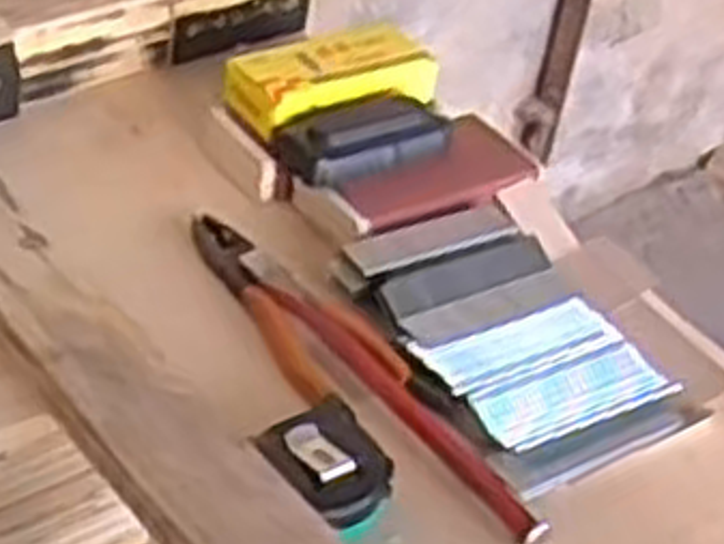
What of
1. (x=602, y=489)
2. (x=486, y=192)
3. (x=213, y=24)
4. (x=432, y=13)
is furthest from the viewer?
(x=432, y=13)

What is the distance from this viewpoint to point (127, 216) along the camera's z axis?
888 millimetres

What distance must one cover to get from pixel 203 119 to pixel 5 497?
0.406 m

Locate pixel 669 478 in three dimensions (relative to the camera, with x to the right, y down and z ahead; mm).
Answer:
(155, 104, 780)

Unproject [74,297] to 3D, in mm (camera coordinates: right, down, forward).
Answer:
(-120, 11, 623)

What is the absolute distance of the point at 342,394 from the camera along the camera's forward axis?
0.795 metres

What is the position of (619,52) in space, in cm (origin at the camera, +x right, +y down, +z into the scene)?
(30.4, -26.0, 180.3)

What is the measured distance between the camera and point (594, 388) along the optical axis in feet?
2.659

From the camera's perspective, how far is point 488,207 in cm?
92.2

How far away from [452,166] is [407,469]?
240 mm

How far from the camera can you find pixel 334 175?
883 millimetres

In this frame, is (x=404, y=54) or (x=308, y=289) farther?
(x=404, y=54)

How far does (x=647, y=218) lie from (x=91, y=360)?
58.57 inches

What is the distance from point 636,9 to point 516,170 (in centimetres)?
92.0

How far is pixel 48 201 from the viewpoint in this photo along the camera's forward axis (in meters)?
0.896

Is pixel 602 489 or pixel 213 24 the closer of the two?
pixel 602 489

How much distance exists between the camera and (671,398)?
0.819 metres

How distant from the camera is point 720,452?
80.2cm

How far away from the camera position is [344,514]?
2.346 feet

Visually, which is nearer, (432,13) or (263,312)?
(263,312)

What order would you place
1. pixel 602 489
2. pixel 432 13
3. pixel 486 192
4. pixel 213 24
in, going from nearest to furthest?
pixel 602 489 → pixel 486 192 → pixel 213 24 → pixel 432 13

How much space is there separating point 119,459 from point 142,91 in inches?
19.40

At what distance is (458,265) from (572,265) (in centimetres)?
7.9
